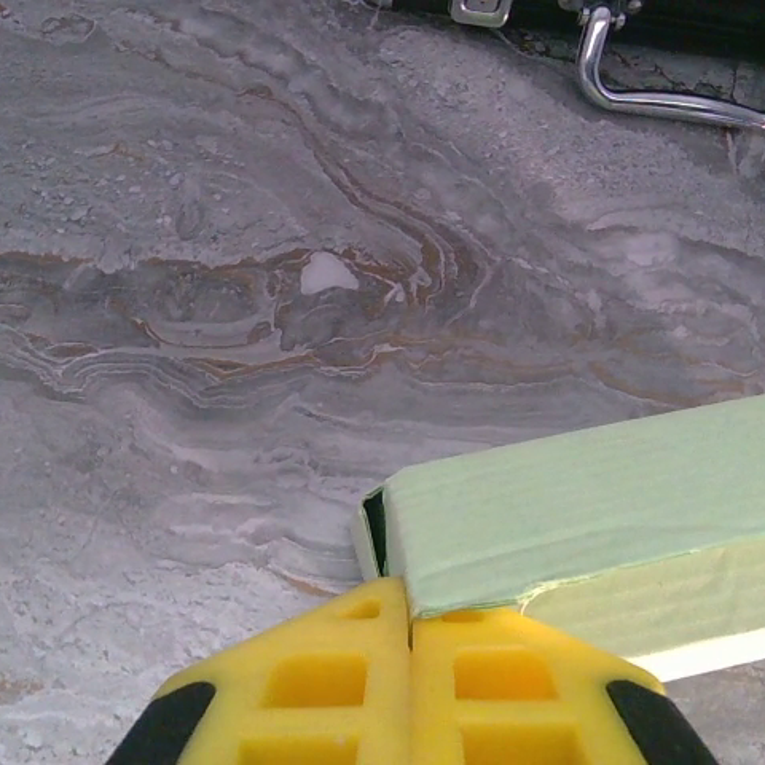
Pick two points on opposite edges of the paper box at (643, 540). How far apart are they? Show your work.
Physical span ≈ 4.4 cm
Edges: (620, 422), (671, 677)
Span in the image = √((671 - 620)² + (677 - 422)²) = 260 px
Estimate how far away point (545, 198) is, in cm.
26.0
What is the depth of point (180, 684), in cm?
6.4
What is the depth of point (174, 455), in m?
0.210
